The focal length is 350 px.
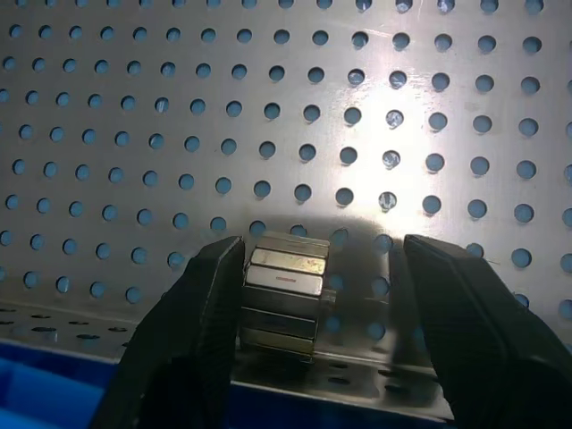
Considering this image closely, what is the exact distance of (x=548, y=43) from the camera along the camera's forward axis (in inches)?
4.73

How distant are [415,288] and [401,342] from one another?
0.075 feet

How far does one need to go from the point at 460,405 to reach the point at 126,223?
12.2 centimetres

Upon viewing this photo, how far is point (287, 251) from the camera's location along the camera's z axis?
0.357 feet

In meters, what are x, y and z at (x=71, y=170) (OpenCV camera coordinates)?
(-0.088, -0.020, 0.141)

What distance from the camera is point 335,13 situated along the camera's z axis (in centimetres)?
13.2

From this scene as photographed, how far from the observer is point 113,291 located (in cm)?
13.3

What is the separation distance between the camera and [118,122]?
14.0 centimetres

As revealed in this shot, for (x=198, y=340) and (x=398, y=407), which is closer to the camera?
(x=198, y=340)

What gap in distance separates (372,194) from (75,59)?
13.7 centimetres

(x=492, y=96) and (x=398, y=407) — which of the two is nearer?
(x=398, y=407)

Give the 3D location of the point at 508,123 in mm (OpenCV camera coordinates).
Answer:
(76, -33, 119)

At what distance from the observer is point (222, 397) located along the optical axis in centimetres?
7.6

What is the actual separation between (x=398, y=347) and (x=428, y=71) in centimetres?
9.8

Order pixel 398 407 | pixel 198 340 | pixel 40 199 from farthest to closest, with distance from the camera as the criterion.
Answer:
pixel 40 199 > pixel 398 407 > pixel 198 340

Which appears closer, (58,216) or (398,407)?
(398,407)

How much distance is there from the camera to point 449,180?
11.9 cm

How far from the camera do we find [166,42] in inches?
5.55

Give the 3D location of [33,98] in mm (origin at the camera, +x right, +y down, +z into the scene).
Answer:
(-111, -53, 151)

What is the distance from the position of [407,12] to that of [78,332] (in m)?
0.164

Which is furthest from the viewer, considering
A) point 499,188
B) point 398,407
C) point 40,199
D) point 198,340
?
point 40,199

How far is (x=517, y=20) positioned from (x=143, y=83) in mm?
143

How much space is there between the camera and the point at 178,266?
0.131 meters
